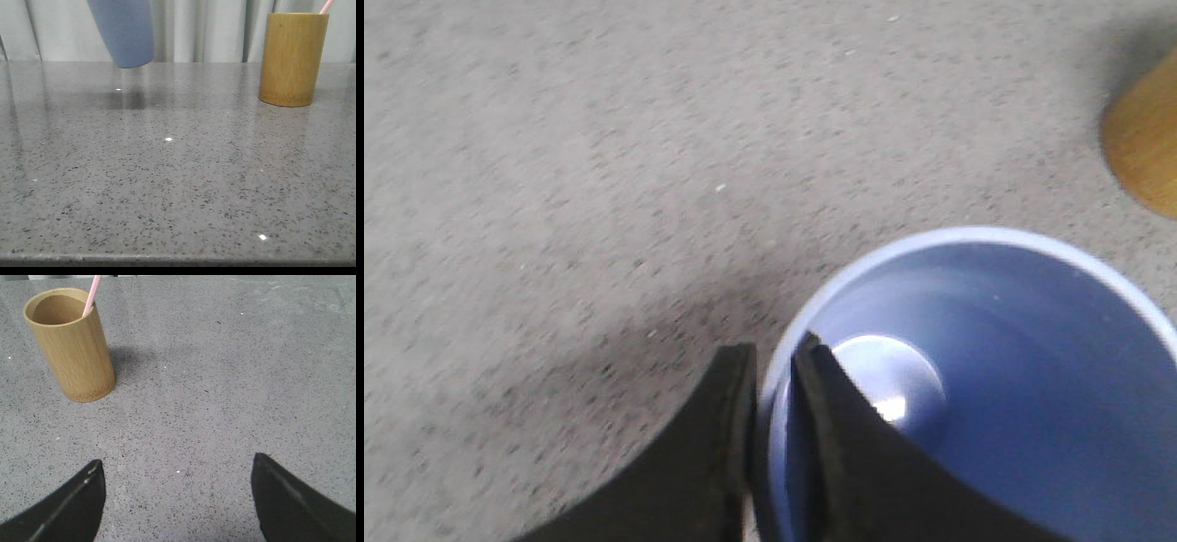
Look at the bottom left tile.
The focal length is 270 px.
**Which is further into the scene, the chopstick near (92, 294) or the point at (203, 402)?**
the point at (203, 402)

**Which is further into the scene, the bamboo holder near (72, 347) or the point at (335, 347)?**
the point at (335, 347)

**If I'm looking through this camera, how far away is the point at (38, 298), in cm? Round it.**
approximately 33 cm

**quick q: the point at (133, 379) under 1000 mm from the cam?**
yes

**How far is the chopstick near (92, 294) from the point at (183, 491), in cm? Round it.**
approximately 24 cm

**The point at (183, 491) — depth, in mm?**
approximately 309 mm

